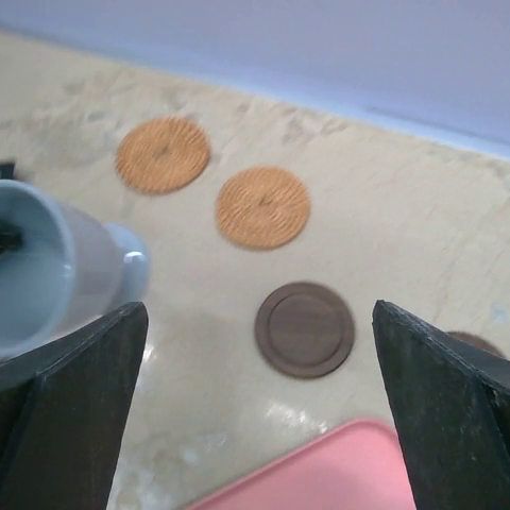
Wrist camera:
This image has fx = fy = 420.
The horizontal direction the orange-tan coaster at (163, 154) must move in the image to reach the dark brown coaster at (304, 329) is right.
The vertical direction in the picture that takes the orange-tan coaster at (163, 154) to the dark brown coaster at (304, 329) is down.
